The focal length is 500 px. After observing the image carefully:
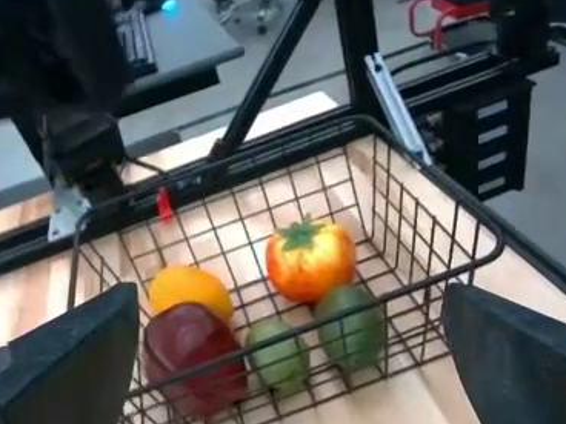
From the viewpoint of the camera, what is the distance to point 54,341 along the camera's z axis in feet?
0.240

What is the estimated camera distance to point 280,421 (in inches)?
14.70

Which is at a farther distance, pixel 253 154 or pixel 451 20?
pixel 451 20

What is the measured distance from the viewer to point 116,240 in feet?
2.001

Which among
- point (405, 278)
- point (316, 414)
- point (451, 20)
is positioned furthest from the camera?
point (451, 20)

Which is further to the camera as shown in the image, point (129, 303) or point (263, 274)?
point (263, 274)

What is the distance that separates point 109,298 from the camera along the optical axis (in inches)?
3.66

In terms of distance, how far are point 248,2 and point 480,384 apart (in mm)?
4139

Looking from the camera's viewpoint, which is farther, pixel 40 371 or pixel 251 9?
pixel 251 9

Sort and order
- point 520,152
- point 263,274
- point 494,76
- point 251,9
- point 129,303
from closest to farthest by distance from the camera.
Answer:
point 129,303
point 263,274
point 494,76
point 520,152
point 251,9

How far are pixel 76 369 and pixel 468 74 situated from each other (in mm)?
745

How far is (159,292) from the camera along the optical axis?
0.434 m

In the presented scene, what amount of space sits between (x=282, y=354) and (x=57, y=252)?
38.0 centimetres

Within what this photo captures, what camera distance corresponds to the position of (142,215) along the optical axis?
2.060ft

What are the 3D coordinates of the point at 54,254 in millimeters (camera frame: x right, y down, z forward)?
(-292, 54, 615)

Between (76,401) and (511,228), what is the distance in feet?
1.531

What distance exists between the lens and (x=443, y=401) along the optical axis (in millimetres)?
361

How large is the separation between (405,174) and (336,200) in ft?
0.285

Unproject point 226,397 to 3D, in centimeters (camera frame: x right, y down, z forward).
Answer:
(-4.2, 13.7, 36.4)

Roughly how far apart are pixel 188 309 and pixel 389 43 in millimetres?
3177

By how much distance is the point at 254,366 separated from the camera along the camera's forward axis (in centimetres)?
34.8

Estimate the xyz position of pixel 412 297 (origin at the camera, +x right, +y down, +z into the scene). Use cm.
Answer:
(11.2, 7.5, 44.2)

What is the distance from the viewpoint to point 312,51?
326.1 cm
